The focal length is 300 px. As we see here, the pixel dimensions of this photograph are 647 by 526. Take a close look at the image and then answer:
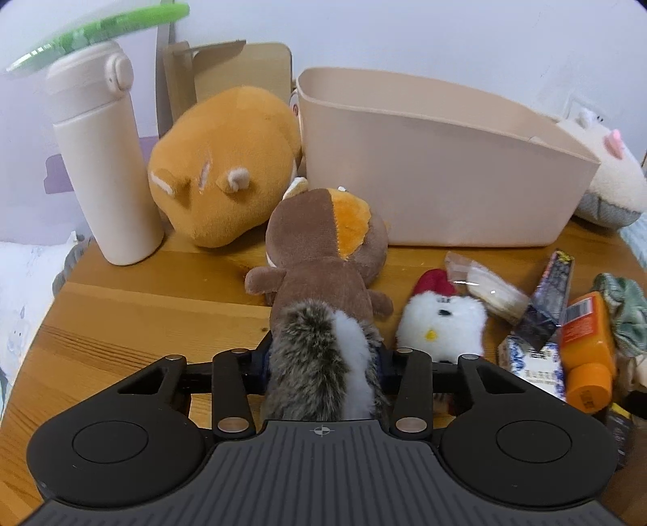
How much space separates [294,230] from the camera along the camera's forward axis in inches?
6.23

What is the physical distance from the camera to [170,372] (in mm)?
81

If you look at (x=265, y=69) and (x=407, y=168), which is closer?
(x=407, y=168)

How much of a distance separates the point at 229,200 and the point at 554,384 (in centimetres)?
24.1

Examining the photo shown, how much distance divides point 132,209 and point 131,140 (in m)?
0.054

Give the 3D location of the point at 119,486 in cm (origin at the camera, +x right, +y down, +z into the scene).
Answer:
(-3.8, 4.1, 3.4)

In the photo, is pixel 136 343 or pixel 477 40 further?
pixel 477 40

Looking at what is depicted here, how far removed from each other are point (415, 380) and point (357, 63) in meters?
0.513

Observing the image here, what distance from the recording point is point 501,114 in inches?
12.55

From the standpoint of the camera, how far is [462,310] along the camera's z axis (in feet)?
0.490

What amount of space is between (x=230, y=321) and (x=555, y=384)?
21.9 centimetres

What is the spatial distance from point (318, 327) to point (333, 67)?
0.310 m

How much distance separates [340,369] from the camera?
0.093 meters

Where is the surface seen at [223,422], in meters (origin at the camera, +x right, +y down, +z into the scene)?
(-0.024, 0.037, 0.062)

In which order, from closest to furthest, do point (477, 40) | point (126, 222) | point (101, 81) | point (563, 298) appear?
point (101, 81)
point (563, 298)
point (126, 222)
point (477, 40)

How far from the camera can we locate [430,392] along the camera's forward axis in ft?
0.242

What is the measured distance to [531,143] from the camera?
6.36 inches

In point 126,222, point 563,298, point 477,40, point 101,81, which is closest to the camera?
point 101,81

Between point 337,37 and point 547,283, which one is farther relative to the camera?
point 337,37

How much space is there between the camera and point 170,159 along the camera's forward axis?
178 millimetres

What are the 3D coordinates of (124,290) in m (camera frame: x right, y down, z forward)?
(-0.159, 0.020, 0.203)

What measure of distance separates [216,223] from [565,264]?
0.936ft

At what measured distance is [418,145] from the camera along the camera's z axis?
171 mm
